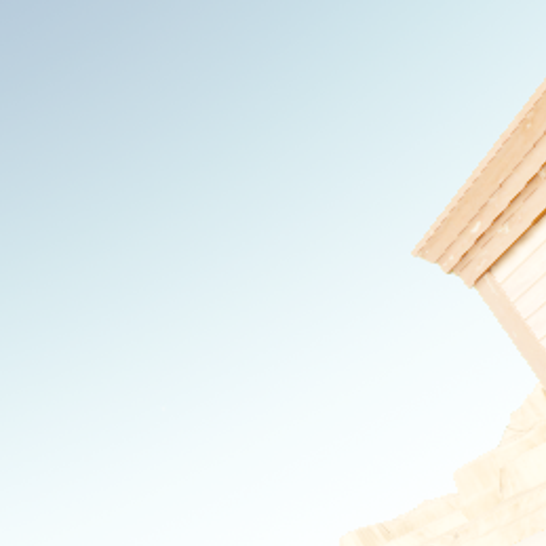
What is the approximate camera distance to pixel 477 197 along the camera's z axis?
5.16 metres

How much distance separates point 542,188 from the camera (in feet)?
15.8

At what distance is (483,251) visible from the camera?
5.33 m

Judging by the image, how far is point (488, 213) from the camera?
5.16m

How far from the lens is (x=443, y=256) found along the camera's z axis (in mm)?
5592

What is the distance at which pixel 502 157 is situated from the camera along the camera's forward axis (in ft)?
16.1

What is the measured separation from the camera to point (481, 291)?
17.9ft

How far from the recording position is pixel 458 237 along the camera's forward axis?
5431mm
